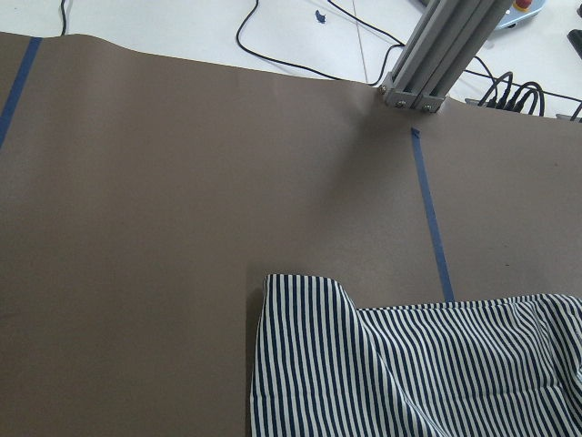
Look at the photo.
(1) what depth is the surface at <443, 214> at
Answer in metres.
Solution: 0.430 metres
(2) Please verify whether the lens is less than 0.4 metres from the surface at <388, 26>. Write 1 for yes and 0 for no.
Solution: 0
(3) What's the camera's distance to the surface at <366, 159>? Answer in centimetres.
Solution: 44.1 centimetres
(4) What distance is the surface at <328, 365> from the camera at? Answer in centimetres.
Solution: 32.7 centimetres
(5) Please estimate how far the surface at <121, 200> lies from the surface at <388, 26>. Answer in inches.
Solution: 23.9 inches
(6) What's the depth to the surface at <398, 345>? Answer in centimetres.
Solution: 34.5 centimetres
